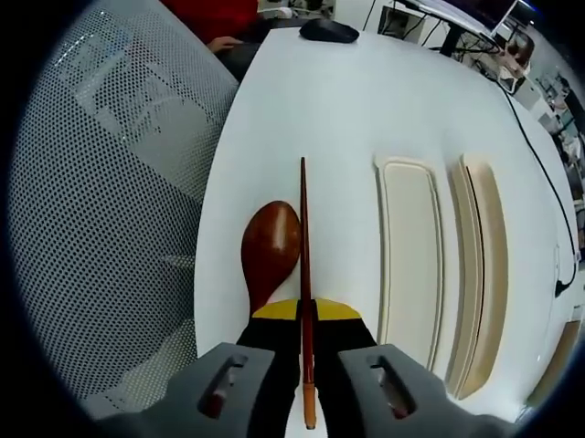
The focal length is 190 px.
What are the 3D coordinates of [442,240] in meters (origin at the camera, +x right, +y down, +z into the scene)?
(0.118, 0.022, 0.130)

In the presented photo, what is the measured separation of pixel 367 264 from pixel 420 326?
72mm

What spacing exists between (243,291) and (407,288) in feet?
0.40

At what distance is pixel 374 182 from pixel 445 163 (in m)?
0.09

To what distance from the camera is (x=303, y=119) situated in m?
0.17

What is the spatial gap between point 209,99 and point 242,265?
0.576 feet

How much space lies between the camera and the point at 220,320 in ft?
0.40

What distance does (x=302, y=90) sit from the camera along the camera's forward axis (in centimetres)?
18.2

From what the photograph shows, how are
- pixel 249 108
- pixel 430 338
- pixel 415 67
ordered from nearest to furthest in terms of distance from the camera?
pixel 430 338 < pixel 249 108 < pixel 415 67

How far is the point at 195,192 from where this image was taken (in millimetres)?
163

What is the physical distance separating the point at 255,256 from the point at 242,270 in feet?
0.07

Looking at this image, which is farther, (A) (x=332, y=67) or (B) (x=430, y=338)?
(A) (x=332, y=67)

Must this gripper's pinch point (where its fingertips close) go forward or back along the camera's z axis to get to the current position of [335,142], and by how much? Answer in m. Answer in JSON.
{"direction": "forward", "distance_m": 0.032}

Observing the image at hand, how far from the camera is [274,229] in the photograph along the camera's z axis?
12.7 centimetres

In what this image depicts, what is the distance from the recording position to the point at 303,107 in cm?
17.4

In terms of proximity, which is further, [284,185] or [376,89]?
[376,89]

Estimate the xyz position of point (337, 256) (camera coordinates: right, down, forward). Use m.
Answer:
(0.025, 0.030, 0.132)

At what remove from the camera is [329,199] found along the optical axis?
144mm

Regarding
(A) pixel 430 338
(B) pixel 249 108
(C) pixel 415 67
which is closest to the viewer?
(A) pixel 430 338

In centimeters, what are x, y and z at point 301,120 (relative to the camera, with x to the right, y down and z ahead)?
(-0.1, -8.8, 16.8)

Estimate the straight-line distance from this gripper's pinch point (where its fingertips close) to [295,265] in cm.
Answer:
2.5

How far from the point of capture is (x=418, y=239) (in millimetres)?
132

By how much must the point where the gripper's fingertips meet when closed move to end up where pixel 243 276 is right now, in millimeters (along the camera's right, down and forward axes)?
(-54, -9, 3)

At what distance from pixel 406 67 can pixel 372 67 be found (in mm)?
68

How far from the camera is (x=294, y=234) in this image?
0.13 metres

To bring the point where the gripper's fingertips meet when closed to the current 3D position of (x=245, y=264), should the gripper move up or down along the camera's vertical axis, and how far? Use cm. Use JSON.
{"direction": "up", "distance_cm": 2.1}
